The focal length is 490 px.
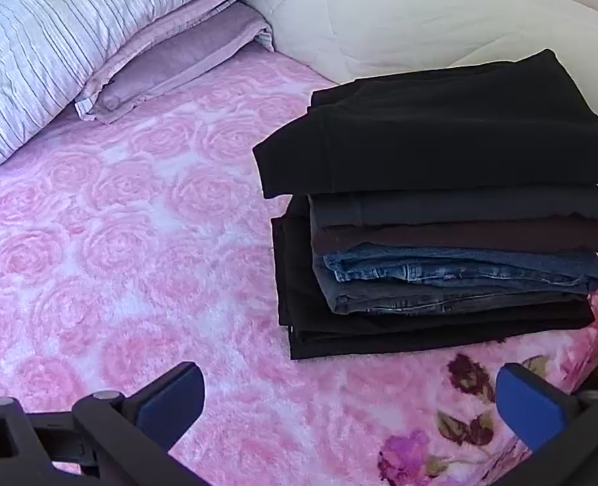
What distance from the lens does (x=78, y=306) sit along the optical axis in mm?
530

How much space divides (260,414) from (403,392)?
136mm

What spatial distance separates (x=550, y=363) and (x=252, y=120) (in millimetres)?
581

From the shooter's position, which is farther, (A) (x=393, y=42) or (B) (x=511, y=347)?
(A) (x=393, y=42)

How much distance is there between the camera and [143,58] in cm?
81.3

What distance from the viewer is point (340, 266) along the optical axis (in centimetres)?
43.5

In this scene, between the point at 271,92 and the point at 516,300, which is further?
the point at 271,92

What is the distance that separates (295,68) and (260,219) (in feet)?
1.391

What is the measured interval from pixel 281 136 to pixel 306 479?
11.32 inches

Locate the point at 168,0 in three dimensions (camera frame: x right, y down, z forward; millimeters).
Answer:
(-231, -411, 734)

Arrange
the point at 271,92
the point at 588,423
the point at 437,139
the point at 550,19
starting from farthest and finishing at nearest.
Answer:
the point at 271,92 > the point at 550,19 > the point at 437,139 > the point at 588,423

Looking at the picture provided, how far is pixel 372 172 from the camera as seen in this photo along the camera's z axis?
1.289 feet

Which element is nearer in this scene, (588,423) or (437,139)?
(588,423)

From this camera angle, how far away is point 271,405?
437 millimetres

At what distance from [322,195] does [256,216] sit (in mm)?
228

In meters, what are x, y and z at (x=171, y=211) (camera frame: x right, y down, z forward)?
(-0.173, -0.043, 0.640)

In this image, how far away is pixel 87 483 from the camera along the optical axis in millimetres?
62

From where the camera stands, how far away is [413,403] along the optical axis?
429 millimetres

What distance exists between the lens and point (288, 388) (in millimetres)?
451

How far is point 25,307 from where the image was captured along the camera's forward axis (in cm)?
52.6

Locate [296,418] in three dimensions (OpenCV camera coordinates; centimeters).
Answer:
(-0.4, 16.1, 42.7)

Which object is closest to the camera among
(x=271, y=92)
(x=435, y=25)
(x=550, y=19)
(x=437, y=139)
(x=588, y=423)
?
(x=588, y=423)

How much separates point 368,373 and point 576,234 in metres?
0.249
